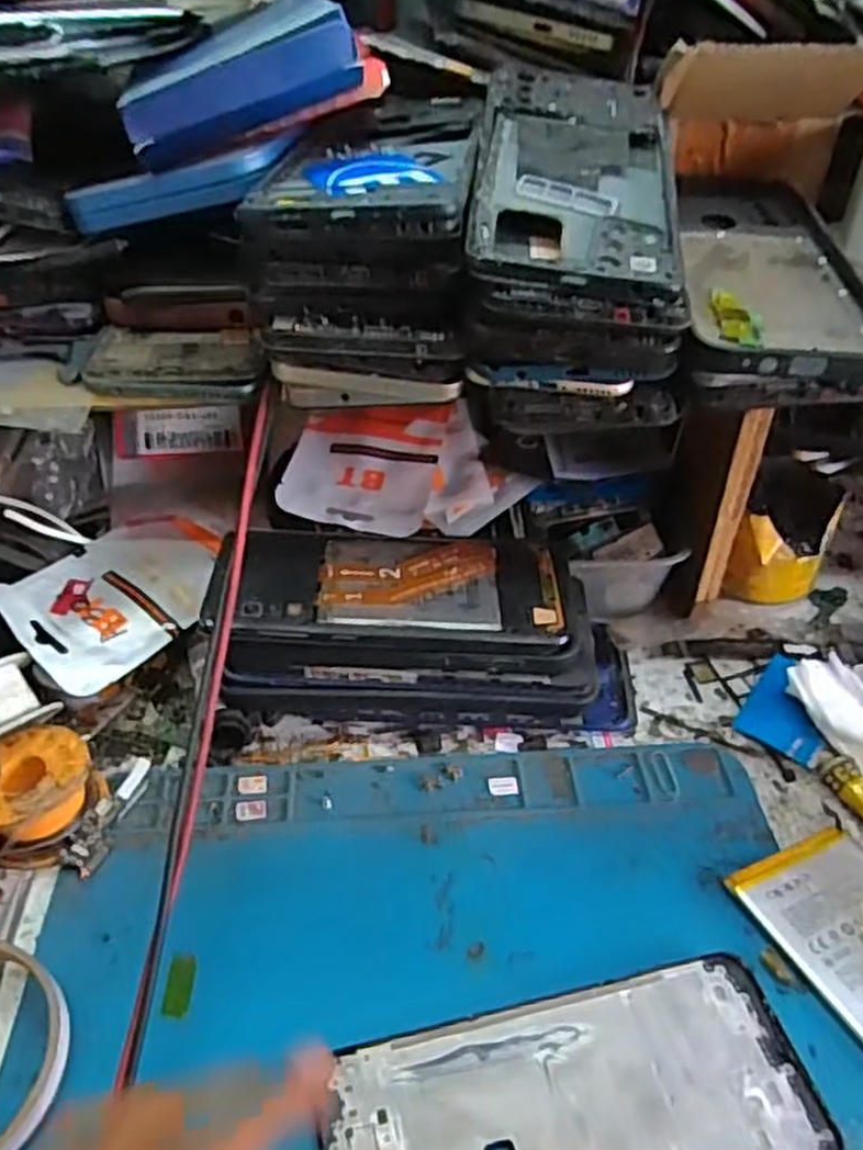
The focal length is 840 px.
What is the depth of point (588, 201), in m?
0.309
